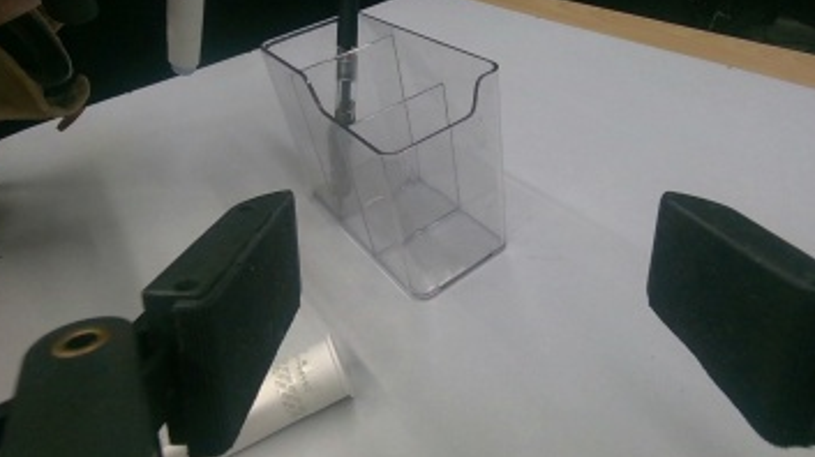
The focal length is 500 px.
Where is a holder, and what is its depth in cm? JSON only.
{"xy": [416, 165], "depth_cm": 19.9}
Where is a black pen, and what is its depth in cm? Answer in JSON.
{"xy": [345, 26], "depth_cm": 28.1}
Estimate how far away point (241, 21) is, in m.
1.007
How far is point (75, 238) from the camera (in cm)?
32.4
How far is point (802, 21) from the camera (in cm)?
170.8
